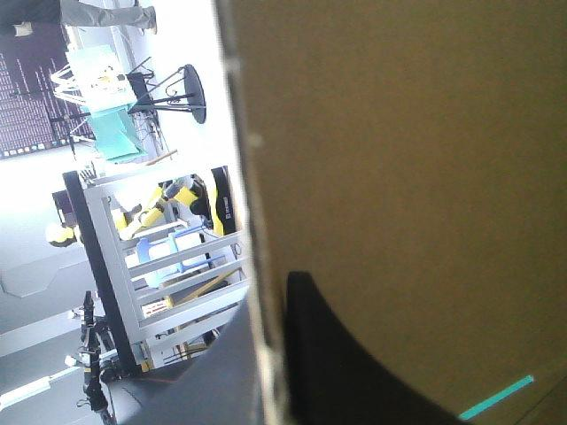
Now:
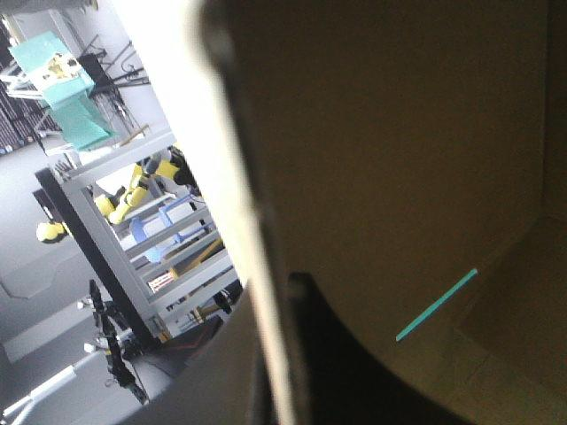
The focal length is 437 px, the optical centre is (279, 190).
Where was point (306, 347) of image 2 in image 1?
on the gripper
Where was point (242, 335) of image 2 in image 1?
on the gripper
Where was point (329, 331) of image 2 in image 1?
on the gripper
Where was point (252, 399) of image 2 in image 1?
on the gripper
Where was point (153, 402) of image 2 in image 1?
on the gripper
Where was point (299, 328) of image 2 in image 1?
on the gripper
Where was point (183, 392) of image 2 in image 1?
on the gripper
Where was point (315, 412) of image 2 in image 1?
on the gripper
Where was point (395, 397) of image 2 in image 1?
on the gripper
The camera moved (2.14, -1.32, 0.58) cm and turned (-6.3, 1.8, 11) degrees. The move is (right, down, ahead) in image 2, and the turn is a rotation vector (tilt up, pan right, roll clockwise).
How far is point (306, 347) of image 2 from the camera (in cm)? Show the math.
In image 1: it moves with the camera, so can't triangulate
Depth ≈ 8.1 cm
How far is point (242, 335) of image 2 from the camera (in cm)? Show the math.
In image 1: it moves with the camera, so can't triangulate
Depth ≈ 8.5 cm
